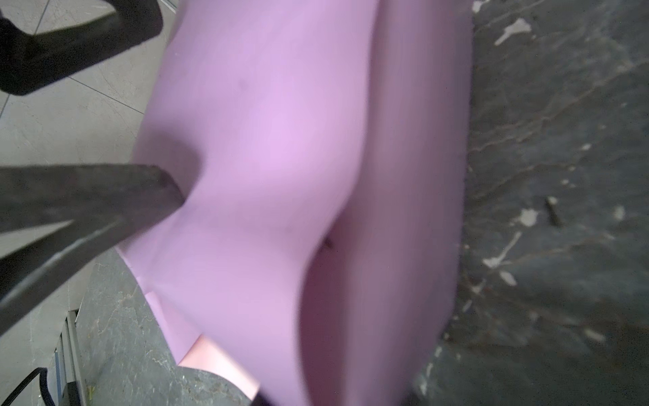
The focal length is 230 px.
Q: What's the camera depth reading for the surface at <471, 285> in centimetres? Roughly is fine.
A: 8
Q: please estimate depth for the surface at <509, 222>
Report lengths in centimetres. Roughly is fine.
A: 8
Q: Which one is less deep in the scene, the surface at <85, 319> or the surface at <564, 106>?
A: surface at <564, 106>
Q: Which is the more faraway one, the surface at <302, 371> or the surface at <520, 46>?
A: surface at <520, 46>
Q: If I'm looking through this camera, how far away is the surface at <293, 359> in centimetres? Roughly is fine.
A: 6
